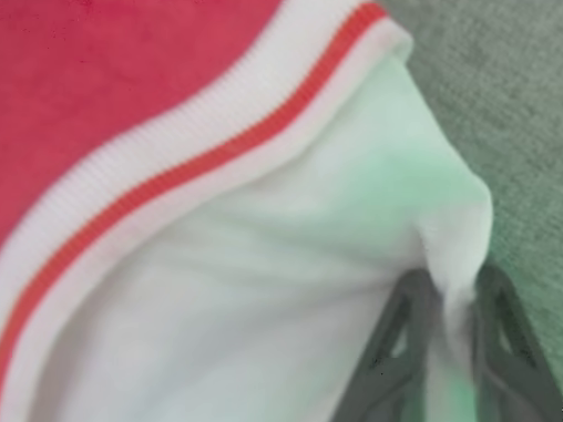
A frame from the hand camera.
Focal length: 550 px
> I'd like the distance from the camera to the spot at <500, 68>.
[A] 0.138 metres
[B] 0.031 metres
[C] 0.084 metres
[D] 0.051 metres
C
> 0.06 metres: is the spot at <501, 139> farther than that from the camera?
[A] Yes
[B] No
A
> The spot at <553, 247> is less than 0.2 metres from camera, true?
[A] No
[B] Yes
B
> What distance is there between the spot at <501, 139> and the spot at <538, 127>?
0.006 metres
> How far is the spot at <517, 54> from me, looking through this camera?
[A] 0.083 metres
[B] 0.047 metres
A
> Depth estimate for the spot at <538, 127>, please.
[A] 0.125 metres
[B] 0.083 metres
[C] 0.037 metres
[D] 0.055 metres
B
